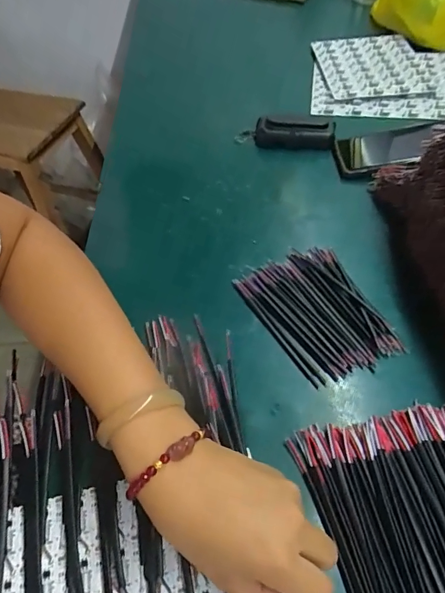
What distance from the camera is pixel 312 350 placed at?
0.38 meters

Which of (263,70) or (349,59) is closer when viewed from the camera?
(349,59)

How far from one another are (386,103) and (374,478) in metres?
0.55

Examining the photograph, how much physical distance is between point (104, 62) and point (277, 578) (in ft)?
4.87

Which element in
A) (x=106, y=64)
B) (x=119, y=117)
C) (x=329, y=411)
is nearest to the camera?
(x=329, y=411)

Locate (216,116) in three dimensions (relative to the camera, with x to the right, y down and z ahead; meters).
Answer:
(-0.021, -0.540, 1.338)

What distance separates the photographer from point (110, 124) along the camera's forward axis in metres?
1.49

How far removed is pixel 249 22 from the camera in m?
0.99

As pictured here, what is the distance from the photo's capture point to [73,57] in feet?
4.59

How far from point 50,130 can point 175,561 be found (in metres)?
1.06

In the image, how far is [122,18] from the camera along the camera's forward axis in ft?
4.08

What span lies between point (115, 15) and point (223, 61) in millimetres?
364

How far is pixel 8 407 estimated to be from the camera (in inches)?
12.01

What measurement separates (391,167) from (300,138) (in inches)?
5.62

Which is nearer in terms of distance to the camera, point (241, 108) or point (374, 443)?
point (374, 443)

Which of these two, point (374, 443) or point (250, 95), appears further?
point (250, 95)

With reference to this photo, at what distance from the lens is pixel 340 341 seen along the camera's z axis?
38.0cm

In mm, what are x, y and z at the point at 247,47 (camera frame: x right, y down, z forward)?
(59, -587, 1067)

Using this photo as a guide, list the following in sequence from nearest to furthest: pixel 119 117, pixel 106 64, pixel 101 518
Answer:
pixel 101 518 < pixel 106 64 < pixel 119 117

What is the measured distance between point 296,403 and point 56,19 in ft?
4.78

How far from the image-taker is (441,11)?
668mm

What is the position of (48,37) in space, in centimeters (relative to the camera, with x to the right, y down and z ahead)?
(-55.0, -80.4, 139.5)

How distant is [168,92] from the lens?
4.438 ft
